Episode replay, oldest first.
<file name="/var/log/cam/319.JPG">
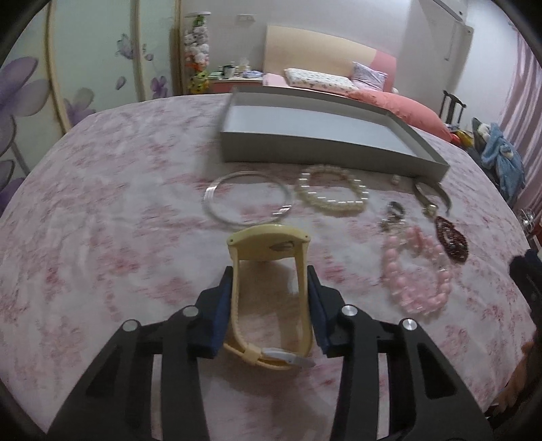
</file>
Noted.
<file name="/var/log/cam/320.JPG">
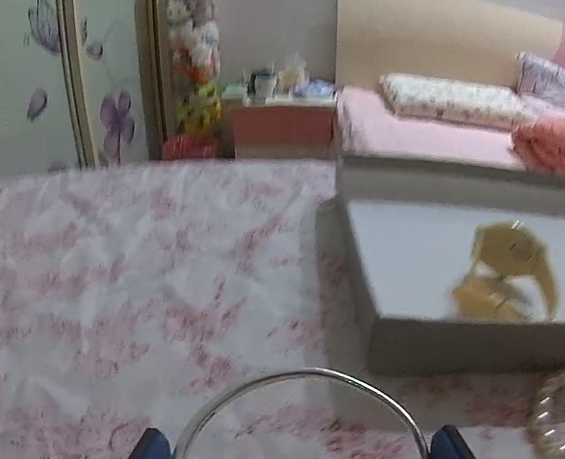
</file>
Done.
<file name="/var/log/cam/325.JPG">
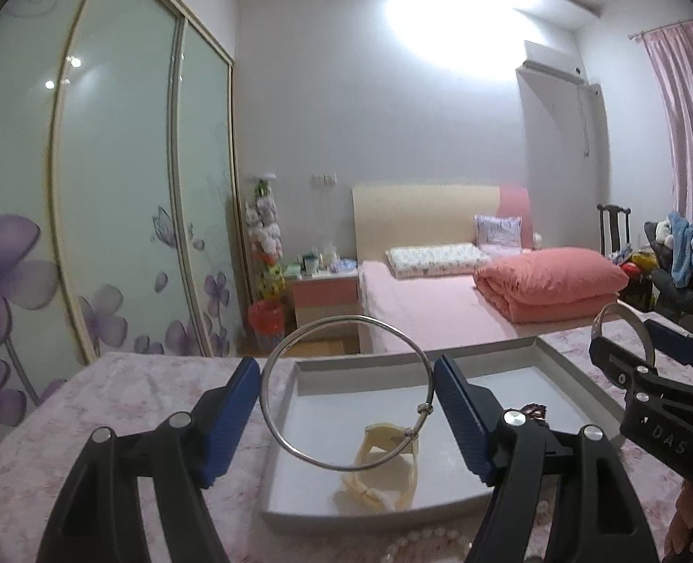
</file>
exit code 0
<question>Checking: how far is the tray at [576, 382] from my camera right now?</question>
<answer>246 mm from the camera.</answer>
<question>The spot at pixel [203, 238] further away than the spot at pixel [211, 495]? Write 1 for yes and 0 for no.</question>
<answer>1</answer>
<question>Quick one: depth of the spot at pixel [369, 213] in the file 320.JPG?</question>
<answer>Roughly 331 mm from the viewpoint.</answer>
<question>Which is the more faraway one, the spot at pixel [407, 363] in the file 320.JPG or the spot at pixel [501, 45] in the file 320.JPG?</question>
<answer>The spot at pixel [501, 45] in the file 320.JPG is the more distant one.</answer>
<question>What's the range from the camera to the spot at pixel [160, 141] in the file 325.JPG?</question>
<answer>It's roughly 1121 mm from the lens.</answer>
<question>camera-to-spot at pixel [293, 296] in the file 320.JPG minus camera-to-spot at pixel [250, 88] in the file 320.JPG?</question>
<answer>I'd say -1743 mm.</answer>
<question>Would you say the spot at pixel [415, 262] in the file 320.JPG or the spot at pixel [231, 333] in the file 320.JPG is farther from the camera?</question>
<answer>The spot at pixel [415, 262] in the file 320.JPG is the more distant one.</answer>
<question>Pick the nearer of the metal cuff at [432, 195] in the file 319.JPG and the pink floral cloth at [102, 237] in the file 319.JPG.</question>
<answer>The pink floral cloth.</answer>
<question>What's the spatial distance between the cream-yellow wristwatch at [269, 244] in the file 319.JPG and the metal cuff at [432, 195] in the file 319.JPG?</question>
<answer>Straight line: 248 mm.</answer>
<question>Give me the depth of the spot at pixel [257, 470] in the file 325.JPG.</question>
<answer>It's about 216 mm away.</answer>
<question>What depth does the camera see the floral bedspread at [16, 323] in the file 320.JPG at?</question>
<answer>It's about 226 mm away.</answer>
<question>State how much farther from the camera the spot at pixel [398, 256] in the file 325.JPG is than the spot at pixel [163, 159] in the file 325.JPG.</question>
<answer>The spot at pixel [398, 256] in the file 325.JPG sits 763 mm further back.</answer>
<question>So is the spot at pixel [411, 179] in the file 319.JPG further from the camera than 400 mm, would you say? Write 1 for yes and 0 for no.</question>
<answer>0</answer>
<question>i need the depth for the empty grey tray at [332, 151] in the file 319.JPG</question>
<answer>201 mm.</answer>
